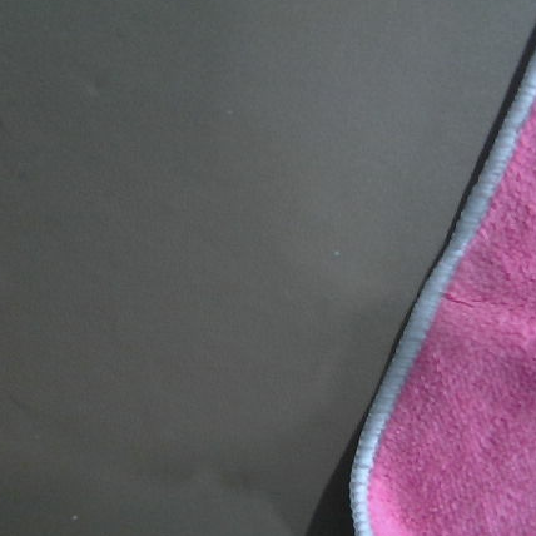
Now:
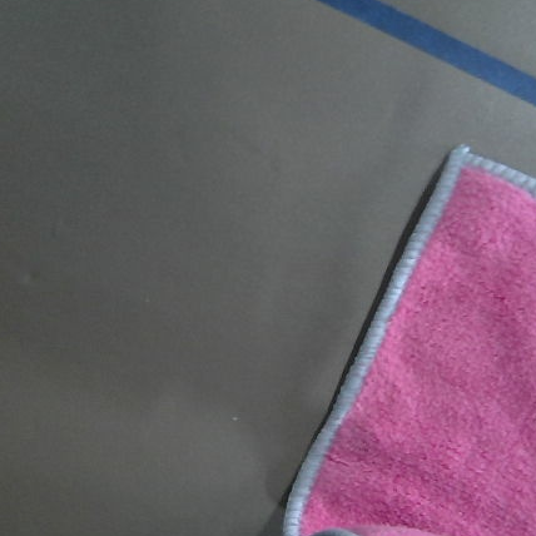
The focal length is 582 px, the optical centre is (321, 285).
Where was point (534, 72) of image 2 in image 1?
out of view
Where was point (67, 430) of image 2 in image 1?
[140, 258]
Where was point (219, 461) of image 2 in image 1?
[317, 298]
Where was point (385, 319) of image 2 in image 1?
[516, 127]
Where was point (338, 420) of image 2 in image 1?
[459, 250]
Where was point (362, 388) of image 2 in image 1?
[488, 212]
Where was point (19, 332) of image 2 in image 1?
[83, 143]
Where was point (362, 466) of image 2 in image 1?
[488, 306]
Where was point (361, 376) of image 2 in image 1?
[487, 196]
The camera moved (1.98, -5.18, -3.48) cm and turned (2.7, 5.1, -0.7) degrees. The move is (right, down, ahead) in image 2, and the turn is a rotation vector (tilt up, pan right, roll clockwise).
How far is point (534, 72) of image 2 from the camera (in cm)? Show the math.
Match in image 1: out of view, so can't triangulate
Depth ≈ 23.1 cm
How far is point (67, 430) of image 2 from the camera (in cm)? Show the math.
Match in image 1: (140, 258)
Lens distortion: small
Without the rotation = (140, 258) rotated by (-2.7, -5.1, 0.7) degrees = (82, 282)
Parallax in y = 282 - 430 = -148 px
Pixels from centre = 282 - 285 = -3 px
Depth = (focal length * move down - pixels from centre * move ahead) / parallax = (582 * (-5.18) - (-3) * (-3.48)) / (-148) = (-3014.76 - 10.44) / (-148) = -3025.2 / (-148) = 20.4 cm
